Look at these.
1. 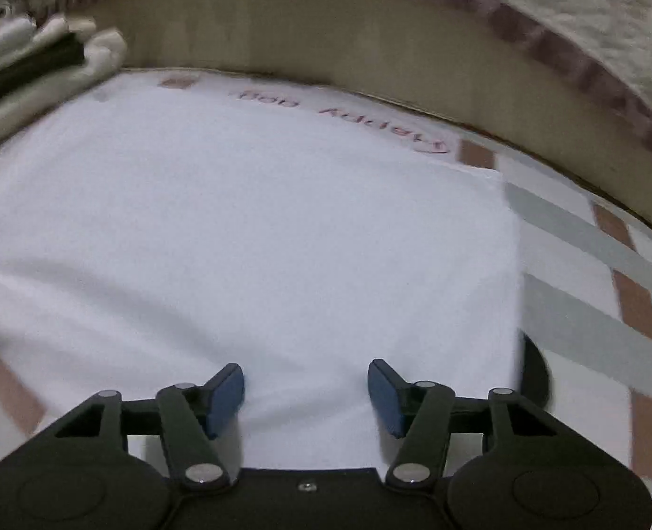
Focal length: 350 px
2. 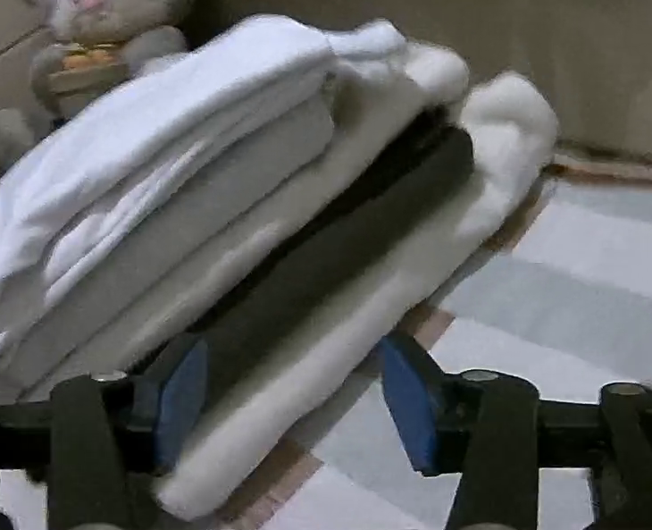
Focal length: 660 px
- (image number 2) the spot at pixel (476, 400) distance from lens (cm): 9.5
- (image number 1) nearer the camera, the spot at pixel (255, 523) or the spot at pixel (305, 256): spot at pixel (255, 523)
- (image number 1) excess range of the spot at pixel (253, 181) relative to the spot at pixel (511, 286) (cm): 4.8
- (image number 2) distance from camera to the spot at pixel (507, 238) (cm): 48.7
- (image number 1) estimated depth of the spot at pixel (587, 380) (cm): 15.6
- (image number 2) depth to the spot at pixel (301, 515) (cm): 37.3
